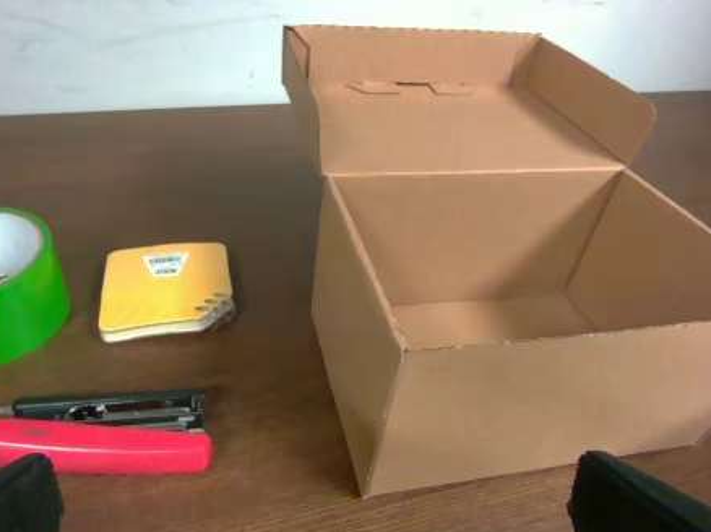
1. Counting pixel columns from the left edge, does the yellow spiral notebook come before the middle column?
yes
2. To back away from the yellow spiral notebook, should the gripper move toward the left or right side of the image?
right
